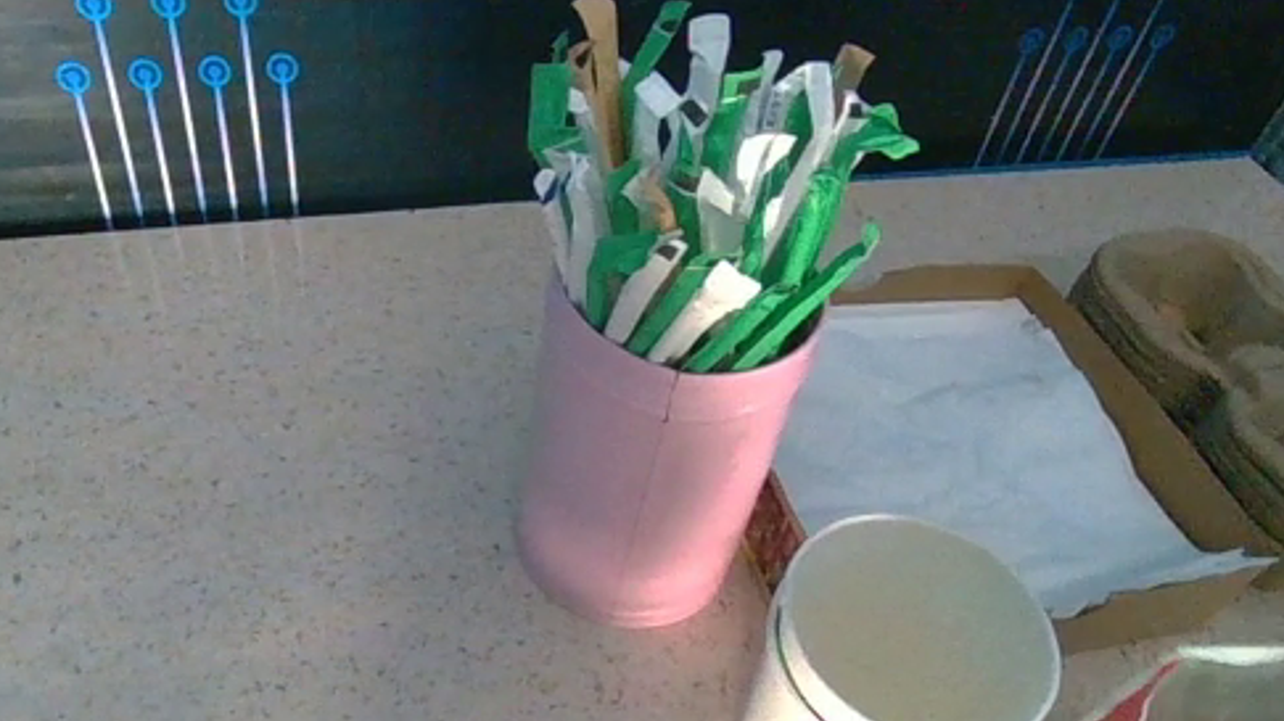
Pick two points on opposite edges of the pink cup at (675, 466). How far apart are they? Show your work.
True span: about 9.3 cm
Edges: (530, 443), (762, 480)
Span in pixels = sqrt((762 - 530)^2 + (480 - 443)^2) = 235 px
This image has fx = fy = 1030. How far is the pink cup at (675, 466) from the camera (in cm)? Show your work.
Depth = focal length * true span / span in pixels = 1030 * 9.3 / 235 = 40.8 cm
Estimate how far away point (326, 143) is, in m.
0.618
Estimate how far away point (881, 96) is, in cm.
70.2
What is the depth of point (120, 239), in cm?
60.0
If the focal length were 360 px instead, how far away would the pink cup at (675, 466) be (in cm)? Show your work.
Depth = focal length * true span / span in pixels = 360 * 9.3 / 235 = 14.2 cm
